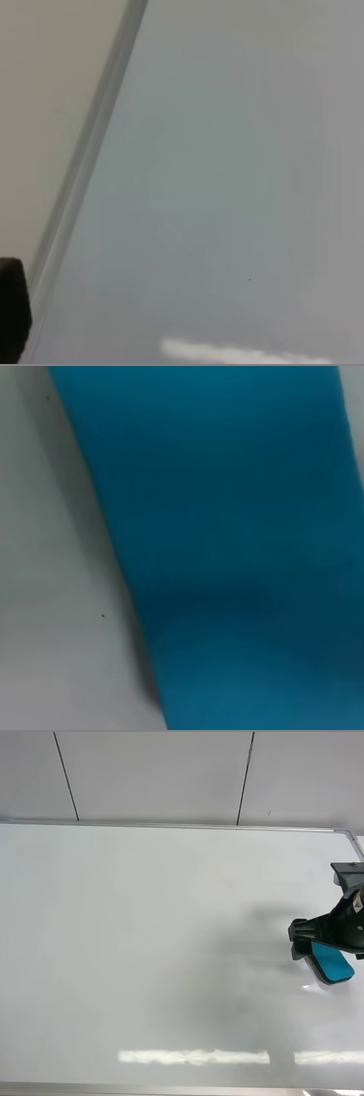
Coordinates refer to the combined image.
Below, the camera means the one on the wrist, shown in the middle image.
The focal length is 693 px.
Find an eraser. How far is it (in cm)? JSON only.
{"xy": [215, 475], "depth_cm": 14.3}
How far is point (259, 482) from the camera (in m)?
0.144
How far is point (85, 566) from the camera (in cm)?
15.8
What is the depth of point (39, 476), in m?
0.153
